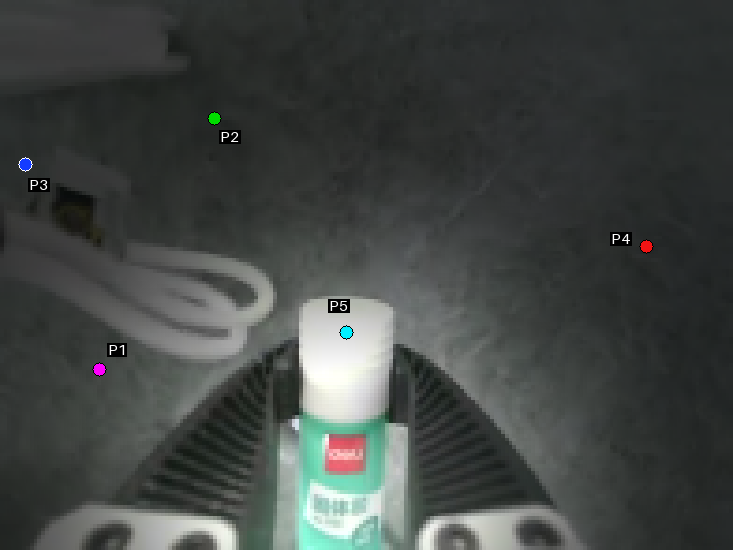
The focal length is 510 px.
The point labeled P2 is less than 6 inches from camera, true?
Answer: No
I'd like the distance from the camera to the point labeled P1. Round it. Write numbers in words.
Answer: Nine inches
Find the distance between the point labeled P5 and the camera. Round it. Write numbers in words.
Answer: Four inches
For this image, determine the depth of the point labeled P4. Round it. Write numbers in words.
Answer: Ten inches
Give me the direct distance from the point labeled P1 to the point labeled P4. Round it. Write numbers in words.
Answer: Ten inches
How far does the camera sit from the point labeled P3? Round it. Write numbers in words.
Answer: Nine inches
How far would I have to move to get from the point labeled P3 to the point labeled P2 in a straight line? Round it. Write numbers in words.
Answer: Four inches
